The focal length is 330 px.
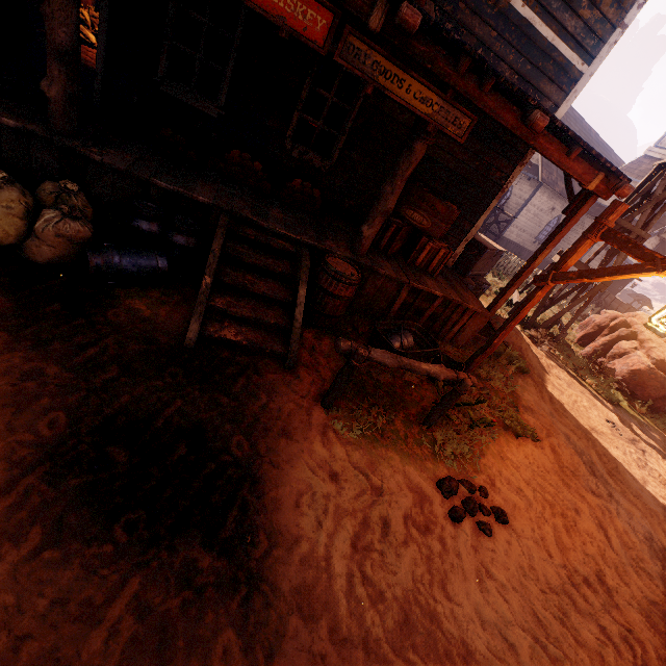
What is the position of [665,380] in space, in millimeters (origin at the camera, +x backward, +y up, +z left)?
(-9562, -1360, -9548)

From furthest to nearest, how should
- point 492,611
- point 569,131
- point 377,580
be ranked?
point 569,131 > point 492,611 > point 377,580

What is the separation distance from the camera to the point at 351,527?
9.49ft

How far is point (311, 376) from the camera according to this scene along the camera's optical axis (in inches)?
167

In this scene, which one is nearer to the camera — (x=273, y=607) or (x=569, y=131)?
(x=273, y=607)

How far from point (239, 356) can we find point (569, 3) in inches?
291

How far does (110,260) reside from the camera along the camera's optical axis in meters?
3.65

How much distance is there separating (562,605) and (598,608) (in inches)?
22.3

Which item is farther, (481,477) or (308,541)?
(481,477)

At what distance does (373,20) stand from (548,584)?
608cm

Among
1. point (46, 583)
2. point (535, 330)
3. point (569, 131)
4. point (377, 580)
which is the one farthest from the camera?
point (535, 330)

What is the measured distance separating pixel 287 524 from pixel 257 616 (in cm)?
62

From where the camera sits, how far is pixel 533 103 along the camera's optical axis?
13.0ft

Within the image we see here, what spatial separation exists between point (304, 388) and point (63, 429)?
2.24 m

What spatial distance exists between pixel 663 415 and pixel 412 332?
31.9 ft

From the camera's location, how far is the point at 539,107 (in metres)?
4.00

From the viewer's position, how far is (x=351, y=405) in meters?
4.11

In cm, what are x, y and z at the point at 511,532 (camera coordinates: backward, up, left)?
(-372, -223, -200)

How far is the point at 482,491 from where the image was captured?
3984 millimetres

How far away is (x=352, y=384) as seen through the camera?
447 centimetres

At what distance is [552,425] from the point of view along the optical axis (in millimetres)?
6332

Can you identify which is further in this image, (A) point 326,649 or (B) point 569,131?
(B) point 569,131

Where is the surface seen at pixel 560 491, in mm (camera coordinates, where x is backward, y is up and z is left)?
(-4816, -2295, -3289)
